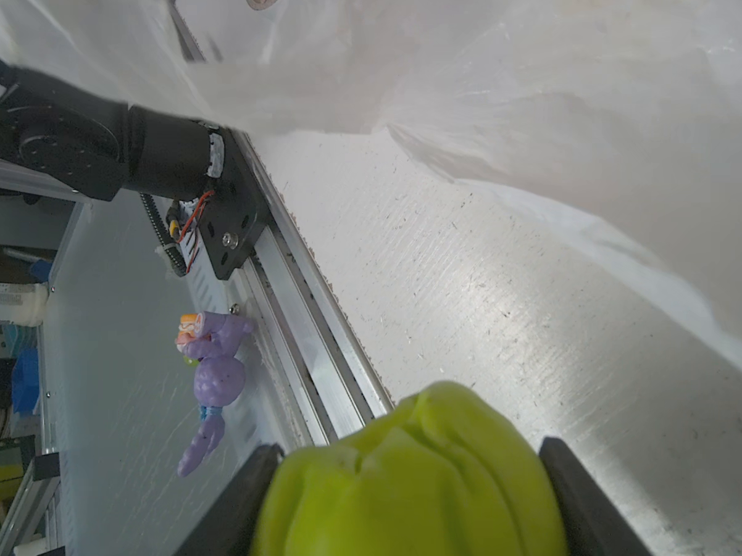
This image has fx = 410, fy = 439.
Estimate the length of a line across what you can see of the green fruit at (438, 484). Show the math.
Actual size ≈ 4.9 cm
Edges: (271, 484), (549, 484)
Size in pixels = 549 - 271 = 278 px
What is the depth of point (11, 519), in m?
0.519
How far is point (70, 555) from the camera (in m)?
0.428
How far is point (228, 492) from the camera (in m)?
0.077
